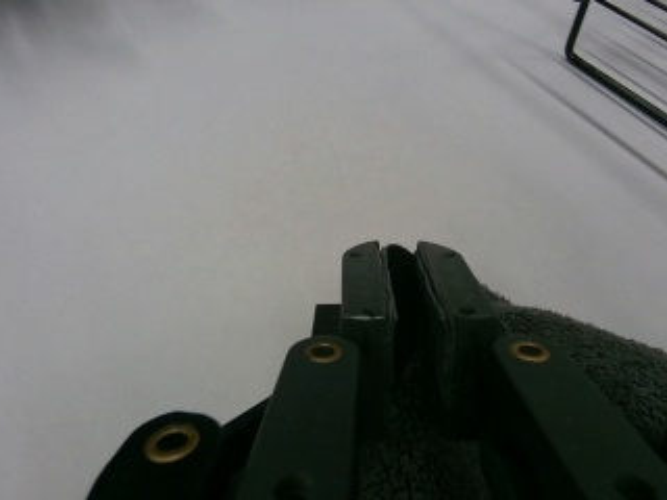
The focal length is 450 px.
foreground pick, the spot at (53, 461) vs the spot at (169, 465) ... the spot at (169, 465)
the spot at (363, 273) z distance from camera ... 9.3 cm
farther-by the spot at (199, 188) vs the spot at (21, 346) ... 3.5 cm
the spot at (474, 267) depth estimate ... 16.7 cm
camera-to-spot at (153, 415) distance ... 14.7 cm
